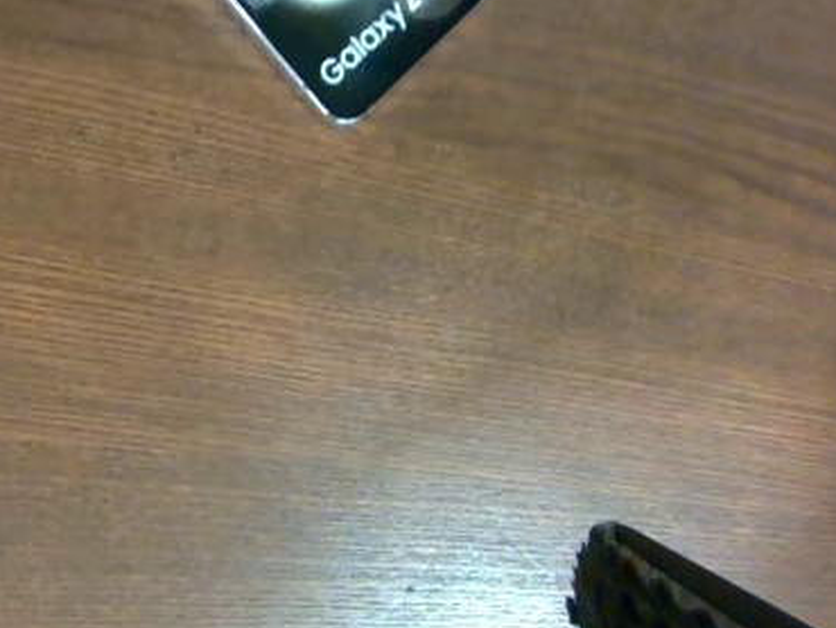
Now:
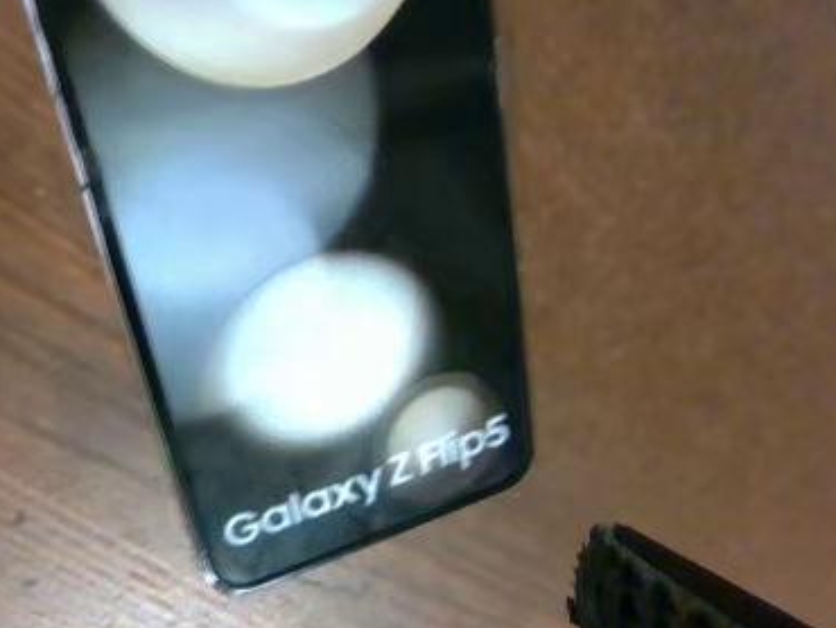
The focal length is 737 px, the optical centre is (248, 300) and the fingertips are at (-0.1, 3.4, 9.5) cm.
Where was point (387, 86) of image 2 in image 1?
out of view
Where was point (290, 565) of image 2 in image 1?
[378, 88]
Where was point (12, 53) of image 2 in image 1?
out of view
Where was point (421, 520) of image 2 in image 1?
[443, 30]
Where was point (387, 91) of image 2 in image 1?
out of view
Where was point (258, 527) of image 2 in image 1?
[342, 67]
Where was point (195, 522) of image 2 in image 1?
[300, 77]
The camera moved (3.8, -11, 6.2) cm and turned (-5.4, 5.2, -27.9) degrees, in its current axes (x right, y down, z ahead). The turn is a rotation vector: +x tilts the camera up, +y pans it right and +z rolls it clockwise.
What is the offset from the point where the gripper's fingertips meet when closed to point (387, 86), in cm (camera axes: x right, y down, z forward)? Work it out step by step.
Same point in image 1: out of view, so can't triangulate
Estimated depth: about 12.2 cm
Right of the camera = (x - centre x) * depth / focal length = (387 - 248) * 12.2 / 737 = 2.3 cm
Down from the camera = (y - centre y) * depth / focal length = (86 - 300) * 12.2 / 737 = -3.5 cm
From the fingertips = (right, down, depth) - fingertips = (2.3, -3.5, 12.2) - (-0.1, 3.4, 9.5) = (2.4, -6.9, 2.7) cm
Between the fingers? no
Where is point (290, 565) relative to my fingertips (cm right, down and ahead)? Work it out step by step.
Same point in image 1: (378, 88)
Lens distortion: small
Corrected for the turn = (378, 88) rotated by (5.4, -5.2, 27.9) degrees = (416, 89)
Shift in y = 89 - 565 = -476 px
Pixels from centre = 89 - 300 = -211 px
Depth = (focal length * move down - pixels from centre * move ahead) / shift = (737 * (-11) - (-211) * 6.2) / (-476) = (-8107 - (-1308.2)) / (-476) = -6798.8 / (-476) = 14.3 cm
Right of the camera = (x - centre x) * depth / focal length = (290 - 248) * 14.3 / 737 = 0.8 cm
Down from the camera = (y - centre y) * depth / focal length = (565 - 300) * 14.3 / 737 = 5.1 cm
From the fingertips = (right, down, depth) - fingertips = (0.8, 5.1, 14.3) - (-0.1, 3.4, 9.5) = (0.9, 1.7, 4.8) cm
Between the fingers? no
